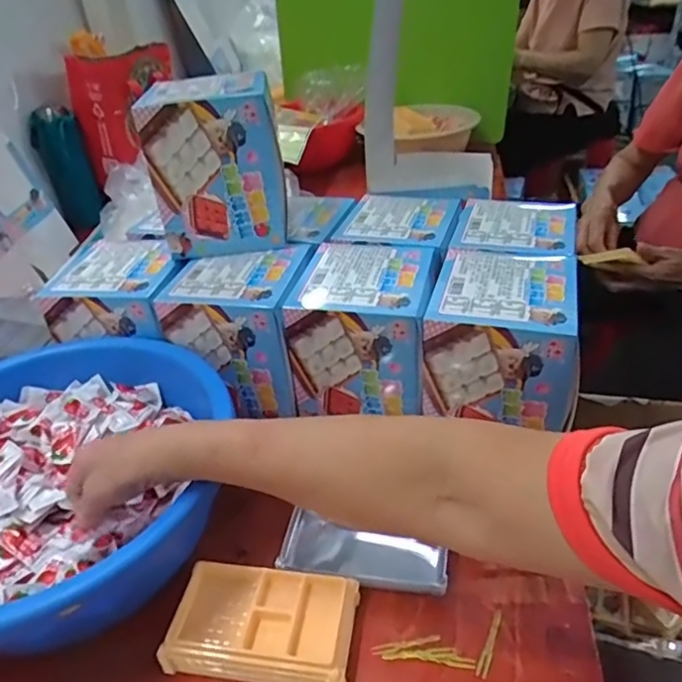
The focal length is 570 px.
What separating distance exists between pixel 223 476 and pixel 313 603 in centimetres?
13.1

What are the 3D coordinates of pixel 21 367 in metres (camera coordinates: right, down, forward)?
(-0.331, 0.027, 0.593)

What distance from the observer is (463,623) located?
1.478ft

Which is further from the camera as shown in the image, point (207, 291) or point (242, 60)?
point (242, 60)

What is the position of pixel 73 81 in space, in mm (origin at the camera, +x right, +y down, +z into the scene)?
(-517, -502, 1109)

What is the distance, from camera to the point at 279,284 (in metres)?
0.591

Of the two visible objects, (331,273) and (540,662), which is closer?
(540,662)

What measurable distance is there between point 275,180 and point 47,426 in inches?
13.37

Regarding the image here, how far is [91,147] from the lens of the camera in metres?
1.166

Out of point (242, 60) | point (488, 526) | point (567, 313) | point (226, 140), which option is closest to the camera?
point (488, 526)

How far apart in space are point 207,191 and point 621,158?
31.88 inches

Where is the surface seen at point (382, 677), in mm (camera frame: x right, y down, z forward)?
(30, 248, 422)

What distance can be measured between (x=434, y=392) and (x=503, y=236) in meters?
0.205

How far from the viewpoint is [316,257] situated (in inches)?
24.76

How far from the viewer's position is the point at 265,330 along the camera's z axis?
1.865 feet

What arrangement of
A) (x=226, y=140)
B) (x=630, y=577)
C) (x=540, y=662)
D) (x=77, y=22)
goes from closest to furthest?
(x=630, y=577), (x=540, y=662), (x=226, y=140), (x=77, y=22)

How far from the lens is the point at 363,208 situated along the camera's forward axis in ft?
2.397

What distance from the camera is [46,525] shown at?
50.7cm

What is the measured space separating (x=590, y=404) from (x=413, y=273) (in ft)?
1.346

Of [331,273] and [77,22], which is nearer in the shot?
[331,273]

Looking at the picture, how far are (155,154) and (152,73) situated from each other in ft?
2.408

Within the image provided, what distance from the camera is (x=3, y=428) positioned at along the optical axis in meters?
0.567

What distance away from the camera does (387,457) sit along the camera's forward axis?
0.347m
